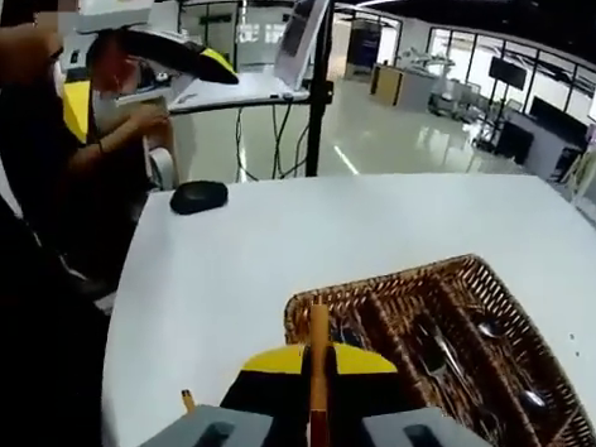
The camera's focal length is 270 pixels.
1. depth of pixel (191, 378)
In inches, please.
Estimated at 8.2 in.
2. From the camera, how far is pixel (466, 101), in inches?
Its depth is about 167.5 in.
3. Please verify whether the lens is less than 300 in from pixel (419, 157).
Yes
